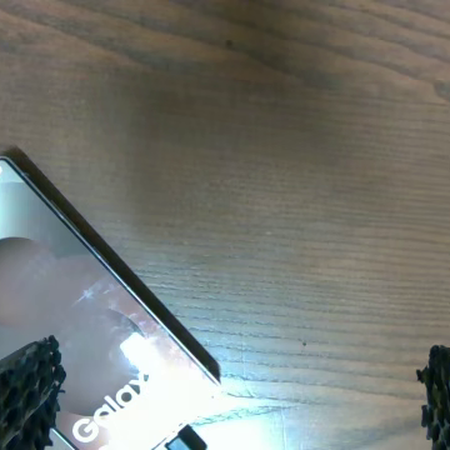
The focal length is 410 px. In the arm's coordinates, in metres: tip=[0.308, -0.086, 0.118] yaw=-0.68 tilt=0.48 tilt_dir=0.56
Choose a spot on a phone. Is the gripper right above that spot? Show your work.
Phone: at (5, 263)
Spot straight below the gripper: (210, 287)
Gap right in the picture ≈ -0.101 m
Gap up in the picture ≈ 0.014 m
Picture right, in the arm's axes = (cos(yaw), sin(yaw)) = (cos(-0.68), sin(-0.68)) = (0.778, -0.629)
Picture up, in the arm's axes = (-sin(yaw), cos(yaw)) = (0.629, 0.778)
Move = gap right * picture right + gap up * picture up = -0.101 * (0.778, -0.629) + 0.014 * (0.629, 0.778) = (-0.070, 0.074) m
New position = tip + move = (0.308, -0.086) + (-0.070, 0.074) = (0.238, -0.012) m
Length of the move = sqrt((-0.070)^2 + 0.074^2) = 0.102 m
Lined up (within 0.02 m)? 0.102 >= 0.02, so no
